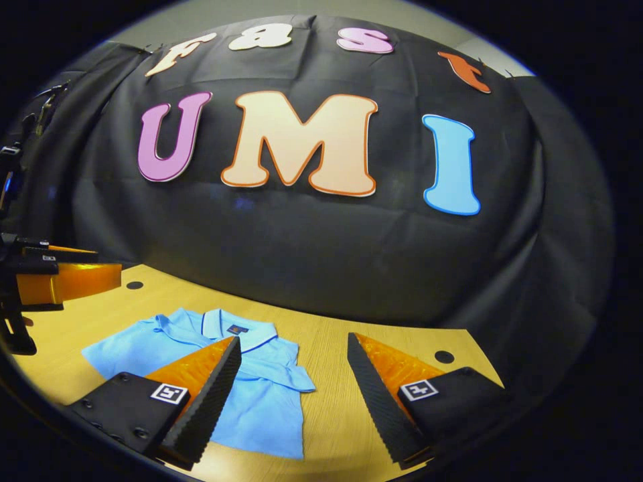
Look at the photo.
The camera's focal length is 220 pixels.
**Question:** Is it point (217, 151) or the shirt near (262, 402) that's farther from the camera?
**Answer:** The farther one is point (217, 151).

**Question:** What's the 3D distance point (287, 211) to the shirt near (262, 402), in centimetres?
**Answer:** It's about 43.0 centimetres.

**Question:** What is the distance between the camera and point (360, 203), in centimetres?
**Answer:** I'd estimate 46.4 centimetres.

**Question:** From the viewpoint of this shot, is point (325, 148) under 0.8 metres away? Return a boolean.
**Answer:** True

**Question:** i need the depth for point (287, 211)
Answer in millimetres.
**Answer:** It's about 476 millimetres away.

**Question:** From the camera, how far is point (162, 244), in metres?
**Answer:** It's 0.509 metres away.

